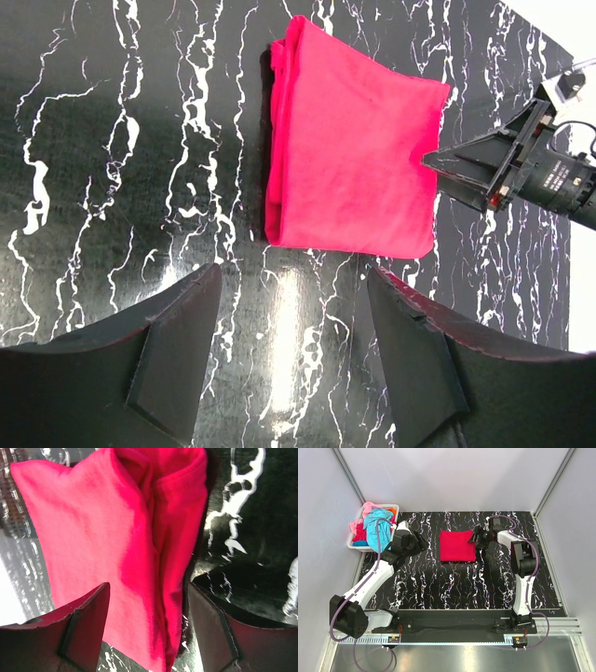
sideways move to the red t-shirt at pixel <354, 159>: 57 mm to the right.
fingertip plane to the red t-shirt at pixel <354, 159>: 213 mm.
